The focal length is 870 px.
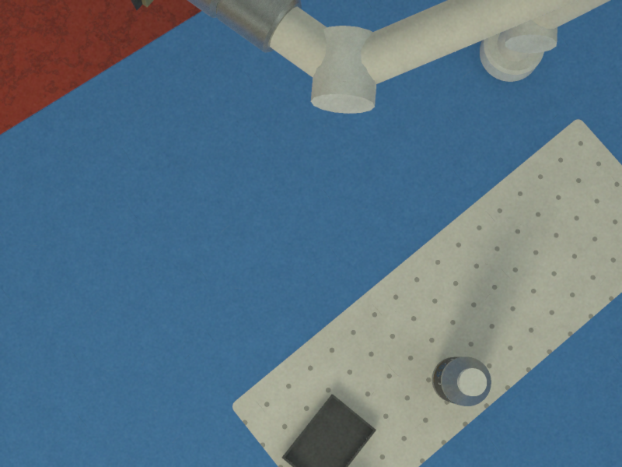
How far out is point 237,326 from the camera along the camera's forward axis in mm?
1070

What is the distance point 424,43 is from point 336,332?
1.394 feet

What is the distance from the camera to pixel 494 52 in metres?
1.086

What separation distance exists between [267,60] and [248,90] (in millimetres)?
47

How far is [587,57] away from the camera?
1122mm

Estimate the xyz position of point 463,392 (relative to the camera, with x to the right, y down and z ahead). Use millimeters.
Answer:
(166, 173, 947)

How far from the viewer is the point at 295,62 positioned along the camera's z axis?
79.6 cm

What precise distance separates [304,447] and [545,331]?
327 mm

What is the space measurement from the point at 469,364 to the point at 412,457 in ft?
0.517

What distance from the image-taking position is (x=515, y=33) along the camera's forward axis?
98.4 centimetres

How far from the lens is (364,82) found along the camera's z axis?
772mm

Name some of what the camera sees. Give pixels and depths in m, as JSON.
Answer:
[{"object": "tray", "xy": [330, 437], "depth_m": 1.047}, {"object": "bottle", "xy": [462, 380], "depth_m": 0.941}]

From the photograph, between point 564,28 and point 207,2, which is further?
point 564,28

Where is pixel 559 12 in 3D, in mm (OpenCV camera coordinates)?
(268, -239, 938)

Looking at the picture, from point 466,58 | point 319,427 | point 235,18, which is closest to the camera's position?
point 235,18

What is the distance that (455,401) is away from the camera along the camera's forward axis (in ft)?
3.187

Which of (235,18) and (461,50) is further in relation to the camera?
(461,50)

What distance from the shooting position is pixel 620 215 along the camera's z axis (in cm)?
109.1
